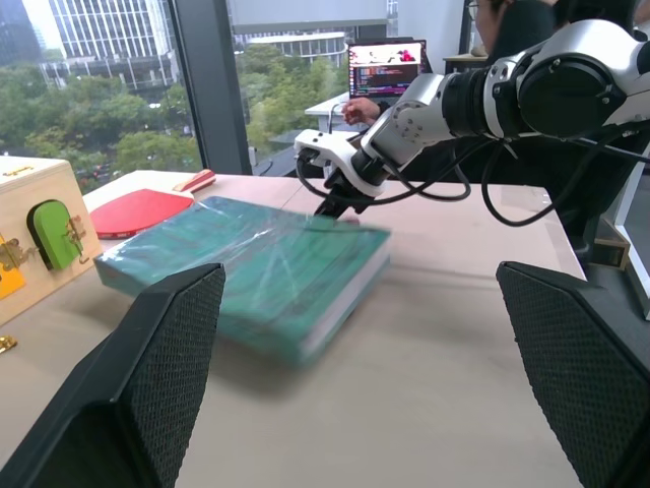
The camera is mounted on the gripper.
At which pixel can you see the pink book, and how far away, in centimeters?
not in view
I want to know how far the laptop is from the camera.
about 115.4 cm
